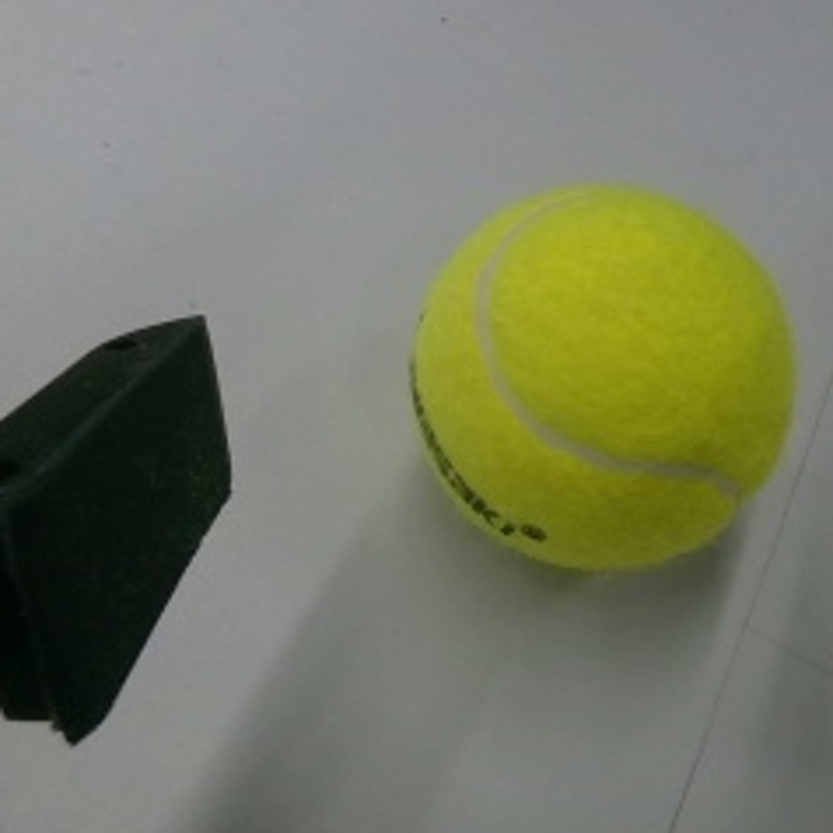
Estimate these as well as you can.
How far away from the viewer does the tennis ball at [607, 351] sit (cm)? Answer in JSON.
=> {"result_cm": 10.5}
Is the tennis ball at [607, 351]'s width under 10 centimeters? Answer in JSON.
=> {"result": true}
